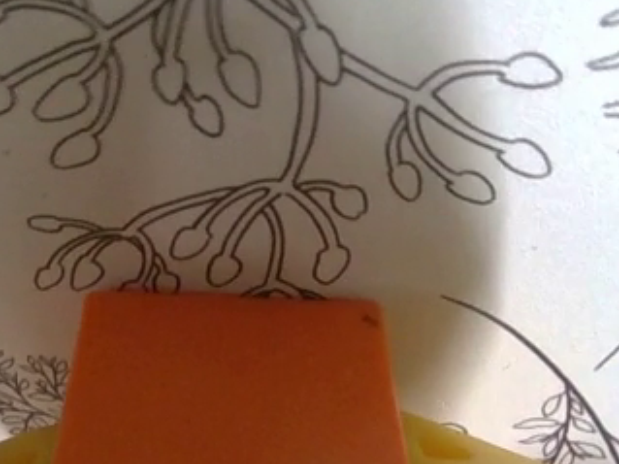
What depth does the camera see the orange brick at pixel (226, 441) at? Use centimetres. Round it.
about 7 centimetres
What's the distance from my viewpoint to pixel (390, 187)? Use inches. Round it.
about 3 inches
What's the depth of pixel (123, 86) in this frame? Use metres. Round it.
about 0.06 metres
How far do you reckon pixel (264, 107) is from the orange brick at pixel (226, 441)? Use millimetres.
about 30 millimetres
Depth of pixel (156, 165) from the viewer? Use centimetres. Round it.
about 7 centimetres
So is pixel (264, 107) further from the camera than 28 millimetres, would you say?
yep
